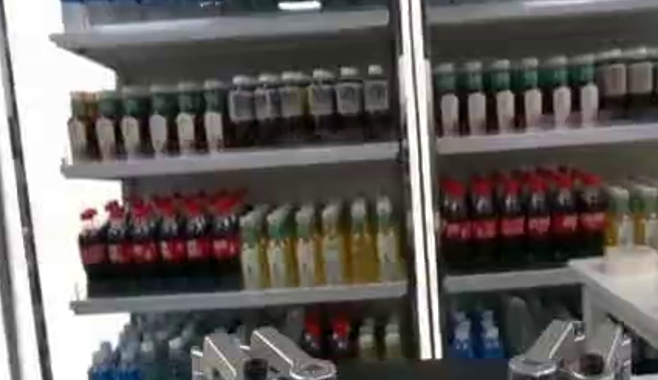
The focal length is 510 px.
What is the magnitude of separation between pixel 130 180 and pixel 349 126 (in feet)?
2.613

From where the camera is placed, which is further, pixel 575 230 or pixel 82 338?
pixel 82 338

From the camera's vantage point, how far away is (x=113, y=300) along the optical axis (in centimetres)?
140.2

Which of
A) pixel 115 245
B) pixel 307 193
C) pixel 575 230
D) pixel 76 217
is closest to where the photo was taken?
pixel 575 230

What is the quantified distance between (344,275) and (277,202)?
0.425m

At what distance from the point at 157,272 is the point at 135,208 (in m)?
0.216

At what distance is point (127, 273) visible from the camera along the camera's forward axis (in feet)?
4.754

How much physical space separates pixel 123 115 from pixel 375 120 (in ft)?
2.212

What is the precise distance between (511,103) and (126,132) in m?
1.015

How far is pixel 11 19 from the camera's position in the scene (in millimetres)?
2087

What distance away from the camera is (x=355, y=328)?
1.414 metres

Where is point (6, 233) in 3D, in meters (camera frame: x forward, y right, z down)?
(2.138, -1.235, 0.170)

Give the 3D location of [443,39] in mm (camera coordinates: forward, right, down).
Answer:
(1475, 335, -436)

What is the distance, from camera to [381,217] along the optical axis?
4.347 ft

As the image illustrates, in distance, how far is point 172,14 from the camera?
1461 mm

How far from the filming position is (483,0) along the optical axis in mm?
1334

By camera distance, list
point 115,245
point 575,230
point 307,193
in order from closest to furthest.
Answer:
point 575,230 → point 115,245 → point 307,193

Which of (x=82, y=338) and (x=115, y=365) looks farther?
(x=82, y=338)

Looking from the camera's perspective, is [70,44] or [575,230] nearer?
[575,230]

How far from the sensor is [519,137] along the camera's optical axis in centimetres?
126.6

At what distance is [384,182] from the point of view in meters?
1.648

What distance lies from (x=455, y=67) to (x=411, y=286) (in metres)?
0.580

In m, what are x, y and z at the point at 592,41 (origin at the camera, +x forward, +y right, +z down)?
(1.490, 0.804, -0.456)
